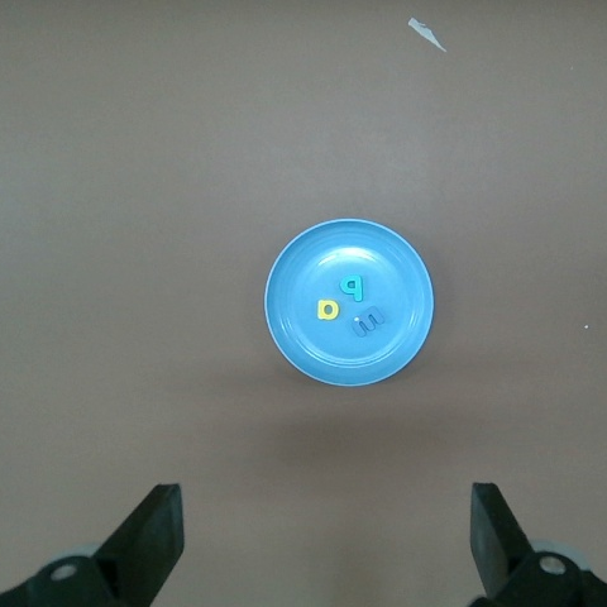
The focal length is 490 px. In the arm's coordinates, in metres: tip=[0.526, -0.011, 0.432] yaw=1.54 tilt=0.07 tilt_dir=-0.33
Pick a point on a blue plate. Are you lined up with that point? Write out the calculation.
Blue plate: pixel (348, 287)
Spot straight below the gripper: (357, 306)
Gap right in the image ≈ -0.012 m
Gap up in the image ≈ 0.023 m
Image right, in the arm's axes = (cos(yaw), sin(yaw)) = (cos(1.54), sin(1.54)) = (0.031, 1.000)
Image up, in the arm's axes = (-sin(yaw), cos(yaw)) = (-1.000, 0.031)
Move = gap right · image right + gap up · image up = -0.012 · (0.031, 1.000) + 0.023 · (-1.000, 0.031) = (-0.023, -0.011) m
Goal = tip + move = (0.526, -0.011) + (-0.023, -0.011) = (0.503, -0.022) m
Length of the move = √((-0.023)² + (-0.011)²) = 0.025 m
Lined up (within 0.02 m)? 0.025 ≥ 0.02, so no
